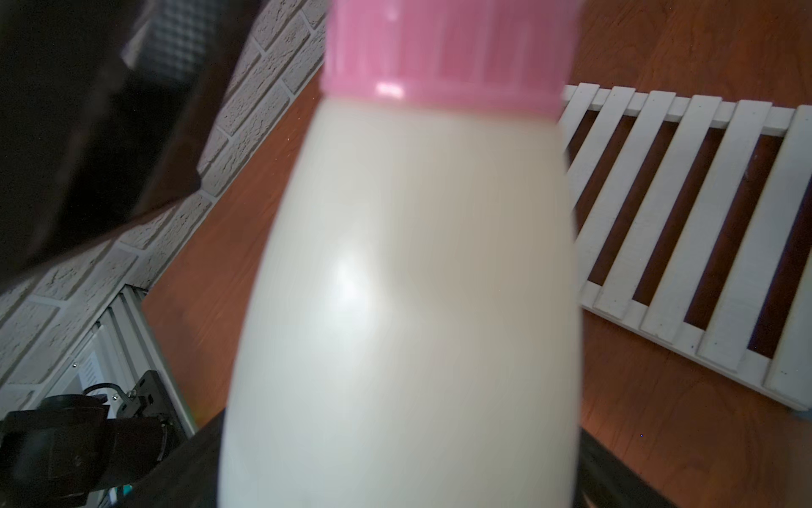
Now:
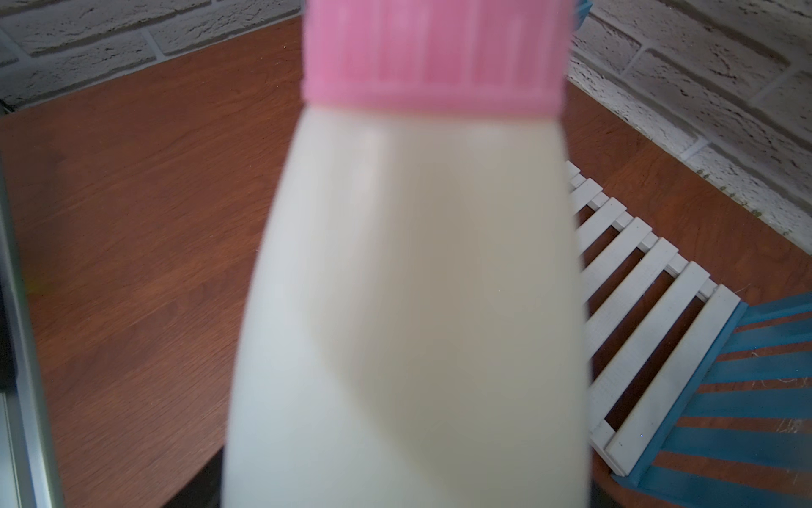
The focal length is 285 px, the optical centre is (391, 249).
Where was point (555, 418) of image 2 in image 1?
moved
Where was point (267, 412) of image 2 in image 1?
moved
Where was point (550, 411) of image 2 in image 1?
moved
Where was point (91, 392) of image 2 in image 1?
out of view
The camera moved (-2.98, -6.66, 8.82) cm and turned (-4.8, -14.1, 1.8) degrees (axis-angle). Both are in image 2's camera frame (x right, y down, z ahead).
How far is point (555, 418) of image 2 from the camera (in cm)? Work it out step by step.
Match in image 1: it moved, so can't triangulate
Depth by eye ≈ 5.7 cm
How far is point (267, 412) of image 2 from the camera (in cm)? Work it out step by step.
Match in image 1: it moved, so can't triangulate
Depth by eye ≈ 5.8 cm
